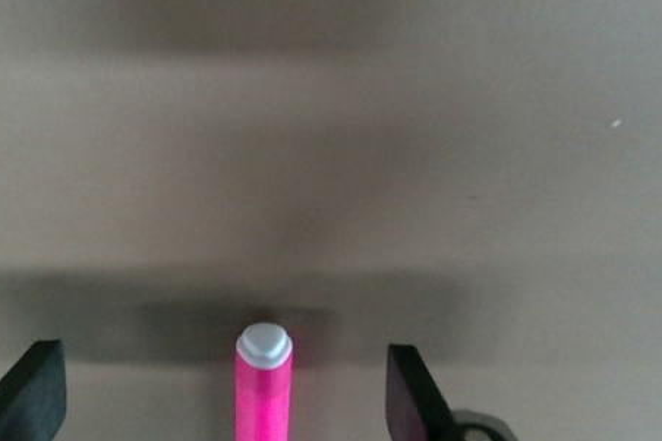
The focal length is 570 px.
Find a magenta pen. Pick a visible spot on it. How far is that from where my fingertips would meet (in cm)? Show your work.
Where the fingertips would meet: pixel (231, 358), depth ≈ 16.4 cm
Magenta pen: pixel (262, 346), depth ≈ 15.7 cm
Forward = object depth - fingertip depth = 15.7 - 16.4 = -0.7 cm
Right of the fingertips ≈ 0.9 cm
Down from the fingertips ≈ -0.6 cm
Distance = √(forward² + right² + down²) = √((-0.7)² + 0.9² + (-0.6)²) = 1.3 cm
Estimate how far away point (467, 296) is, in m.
0.16
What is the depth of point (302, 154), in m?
0.14
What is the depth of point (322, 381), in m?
0.17
